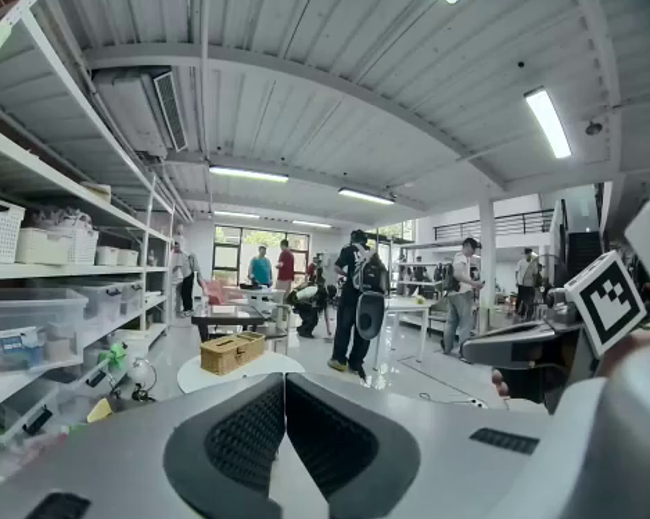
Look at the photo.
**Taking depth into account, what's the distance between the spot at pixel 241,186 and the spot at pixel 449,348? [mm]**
4878 millimeters or so.

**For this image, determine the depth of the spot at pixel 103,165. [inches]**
Around 40.8 inches.

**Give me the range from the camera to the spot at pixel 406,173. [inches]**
140.6 inches or so.

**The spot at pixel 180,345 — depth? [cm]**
Roughly 215.6 centimeters.

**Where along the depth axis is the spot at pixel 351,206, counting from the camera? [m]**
Roughly 5.277 meters from the viewpoint.

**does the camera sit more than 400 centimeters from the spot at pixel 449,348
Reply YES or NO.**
NO

